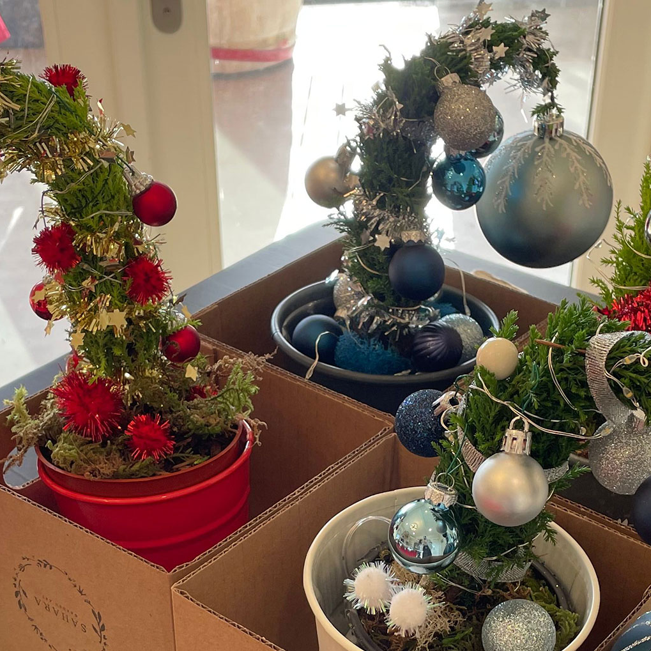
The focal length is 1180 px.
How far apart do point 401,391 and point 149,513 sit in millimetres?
249

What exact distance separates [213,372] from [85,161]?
8.7 inches

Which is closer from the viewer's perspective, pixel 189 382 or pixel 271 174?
pixel 189 382

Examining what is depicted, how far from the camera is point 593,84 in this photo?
6.83ft

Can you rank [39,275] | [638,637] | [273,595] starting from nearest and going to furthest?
[638,637]
[273,595]
[39,275]

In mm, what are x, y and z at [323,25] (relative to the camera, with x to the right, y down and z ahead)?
(-2, -491, 1957)

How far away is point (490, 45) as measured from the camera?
2.87 ft

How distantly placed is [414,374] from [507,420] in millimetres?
323

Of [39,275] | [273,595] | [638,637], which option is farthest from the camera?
[39,275]

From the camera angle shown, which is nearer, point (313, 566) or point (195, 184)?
point (313, 566)

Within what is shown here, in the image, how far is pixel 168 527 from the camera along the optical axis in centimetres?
83

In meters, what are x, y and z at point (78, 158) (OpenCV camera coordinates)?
(-0.15, -0.10, 0.75)

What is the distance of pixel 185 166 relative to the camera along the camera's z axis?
193cm

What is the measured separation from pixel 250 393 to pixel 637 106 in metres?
1.43

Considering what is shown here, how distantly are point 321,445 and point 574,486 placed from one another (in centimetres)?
23

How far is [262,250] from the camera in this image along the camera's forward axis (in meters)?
1.42

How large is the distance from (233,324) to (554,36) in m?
1.16

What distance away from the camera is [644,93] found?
2079mm

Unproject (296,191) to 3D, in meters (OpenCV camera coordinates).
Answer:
(-0.05, -0.23, 2.06)

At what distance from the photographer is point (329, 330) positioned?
1.00m

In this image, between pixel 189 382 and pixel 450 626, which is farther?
pixel 189 382

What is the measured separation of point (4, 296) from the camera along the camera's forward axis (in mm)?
1971

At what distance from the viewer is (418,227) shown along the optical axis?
945 mm
